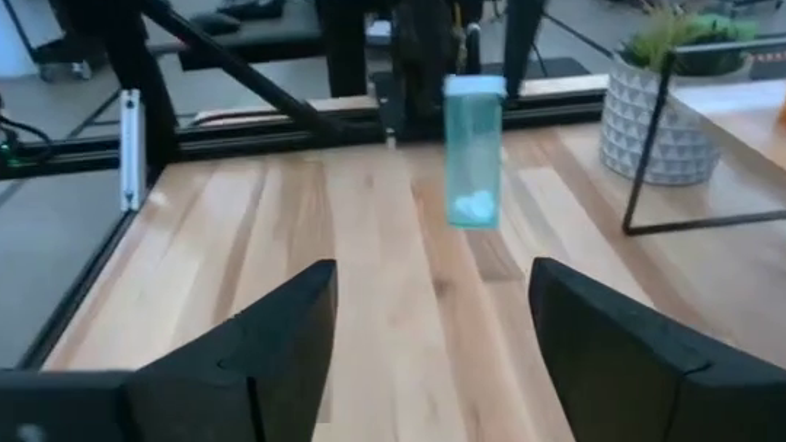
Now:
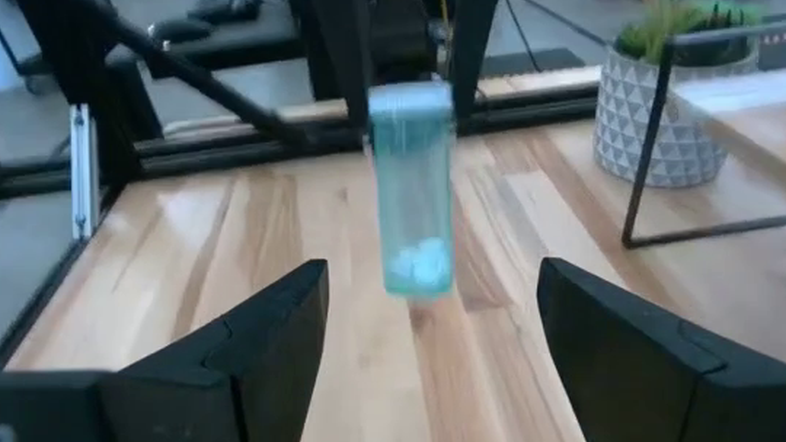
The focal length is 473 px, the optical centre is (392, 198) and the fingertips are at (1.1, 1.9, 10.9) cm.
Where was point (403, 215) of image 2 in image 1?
[462, 168]
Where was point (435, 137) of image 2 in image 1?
[493, 118]
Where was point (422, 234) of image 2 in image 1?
[476, 188]
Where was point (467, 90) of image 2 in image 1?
[513, 84]
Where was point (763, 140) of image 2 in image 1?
[748, 138]
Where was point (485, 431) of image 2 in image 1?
[501, 380]
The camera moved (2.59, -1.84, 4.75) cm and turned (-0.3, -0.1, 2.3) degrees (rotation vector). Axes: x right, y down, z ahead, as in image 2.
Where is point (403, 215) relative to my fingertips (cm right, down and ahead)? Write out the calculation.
Same point in image 1: (462, 168)
Lens distortion: small
Without the rotation = (462, 168) rotated by (0.3, 0.1, -2.3) degrees = (462, 163)
Parallax in x = 462 − 403 = 59 px
Pixels from centre = 462 − 392 = 70 px
Depth = (focal length × move right − pixels from centre × move ahead) / parallax = (473 × 2.59 − 70 × 4.75) / 59 = (1225.07 − 332.5) / 59 = 892.57 / 59 = 15.1 cm
Right of the camera = (x − centre x) × depth / focal length = (403 − 392) × 15.1 / 473 = 0.4 cm
Down from the camera = (y − centre y) × depth / focal length = (215 − 198) × 15.1 / 473 = 0.5 cm
Offset = (right, down, depth) − fingertips = (0.4, 0.5, 15.1) − (1.1, 1.9, 10.9) = (-0.7, -1.4, 4.2) cm
Is that point where the fingertips would close? no
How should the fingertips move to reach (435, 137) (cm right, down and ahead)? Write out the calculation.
Same point in image 1: (493, 118)
Lens distortion: small
Without the rotation = (493, 118) rotated by (0.3, 0.1, -2.3) degrees = (491, 111)
Parallax in x = 491 − 435 = 56 px
Pixels from centre = 491 − 392 = 99 px
Depth = (focal length × move right − pixels from centre × move ahead) / parallax = (473 × 2.59 − 99 × 4.75) / 56 = (1225.07 − 470.25) / 56 = 754.82 / 56 = 13.5 cm
Right of the camera = (x − centre x) × depth / focal length = (435 − 392) × 13.5 / 473 = 1.2 cm
Down from the camera = (y − centre y) × depth / focal length = (137 − 198) × 13.5 / 473 = -1.7 cm
Offset = (right, down, depth) − fingertips = (1.2, -1.7, 13.5) − (1.1, 1.9, 10.9) = (0.1, -3.6, 2.6) cm
Is that point where the fingertips would close? no
